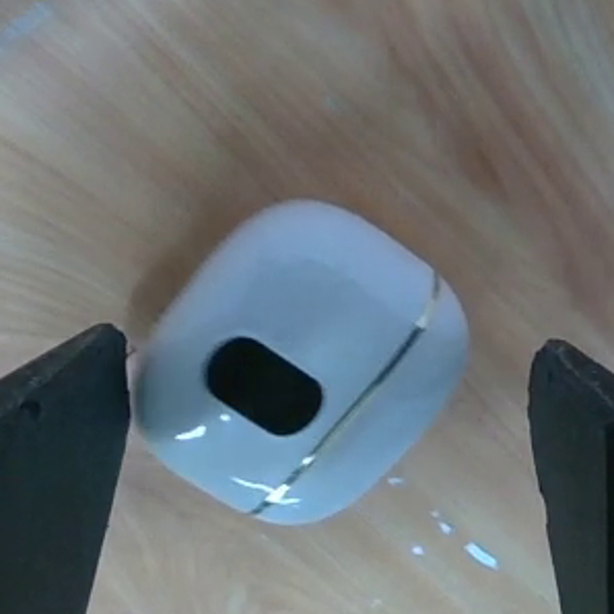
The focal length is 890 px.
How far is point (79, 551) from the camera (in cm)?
12.0
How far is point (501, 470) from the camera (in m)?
0.172
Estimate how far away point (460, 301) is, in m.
0.145
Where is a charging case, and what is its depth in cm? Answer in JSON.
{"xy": [301, 363], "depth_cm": 13.3}
